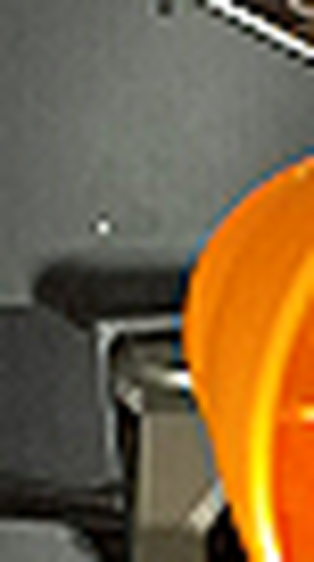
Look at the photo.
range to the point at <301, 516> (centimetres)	16
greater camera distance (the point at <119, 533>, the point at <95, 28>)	point at <119, 533>
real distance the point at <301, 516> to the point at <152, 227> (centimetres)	33
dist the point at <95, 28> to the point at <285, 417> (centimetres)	31
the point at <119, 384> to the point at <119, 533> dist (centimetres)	15
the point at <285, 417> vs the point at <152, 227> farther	point at <152, 227>
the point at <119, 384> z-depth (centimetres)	48
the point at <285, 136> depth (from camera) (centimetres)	44
